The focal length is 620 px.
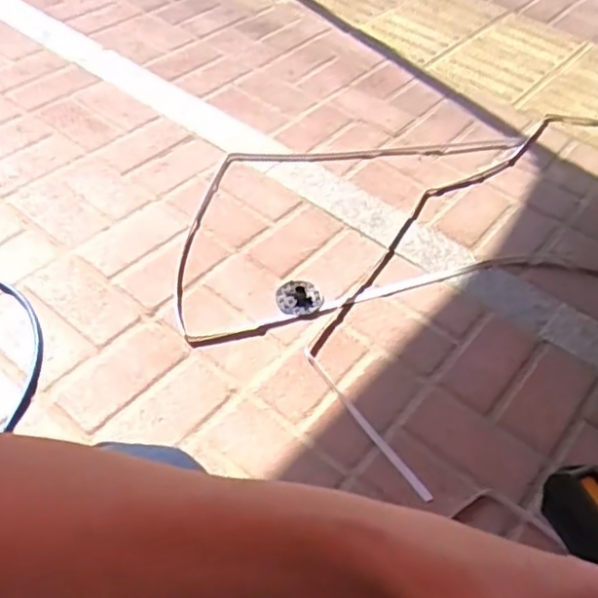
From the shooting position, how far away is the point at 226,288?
3.332 ft

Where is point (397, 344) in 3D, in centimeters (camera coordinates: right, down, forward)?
(15.4, 7.0, 96.8)

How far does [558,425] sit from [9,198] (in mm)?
1001

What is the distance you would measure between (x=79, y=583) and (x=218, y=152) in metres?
1.047

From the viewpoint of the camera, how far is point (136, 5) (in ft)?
5.028

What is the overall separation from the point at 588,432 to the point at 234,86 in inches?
37.71

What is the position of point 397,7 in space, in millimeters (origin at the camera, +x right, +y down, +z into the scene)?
(245, -723, 1544)

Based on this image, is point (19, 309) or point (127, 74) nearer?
point (19, 309)

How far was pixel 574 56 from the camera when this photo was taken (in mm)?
1477

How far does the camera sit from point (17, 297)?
0.998m

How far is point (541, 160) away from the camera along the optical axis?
1.253m

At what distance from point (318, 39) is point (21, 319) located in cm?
89.6

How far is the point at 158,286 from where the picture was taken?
101.3 centimetres

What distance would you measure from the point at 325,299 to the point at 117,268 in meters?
0.356

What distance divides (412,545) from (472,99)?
1.303 meters

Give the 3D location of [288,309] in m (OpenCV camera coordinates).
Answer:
(-0.016, 0.016, 0.999)

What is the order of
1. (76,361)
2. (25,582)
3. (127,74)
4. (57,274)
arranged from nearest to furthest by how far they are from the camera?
1. (25,582)
2. (76,361)
3. (57,274)
4. (127,74)

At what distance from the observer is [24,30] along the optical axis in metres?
1.608

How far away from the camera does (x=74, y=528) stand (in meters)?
0.247

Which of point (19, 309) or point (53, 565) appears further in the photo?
point (19, 309)

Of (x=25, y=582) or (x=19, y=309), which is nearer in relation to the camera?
(x=25, y=582)

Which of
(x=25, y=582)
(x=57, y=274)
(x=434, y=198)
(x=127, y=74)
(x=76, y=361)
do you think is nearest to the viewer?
(x=25, y=582)

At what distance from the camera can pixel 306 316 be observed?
0.992 metres
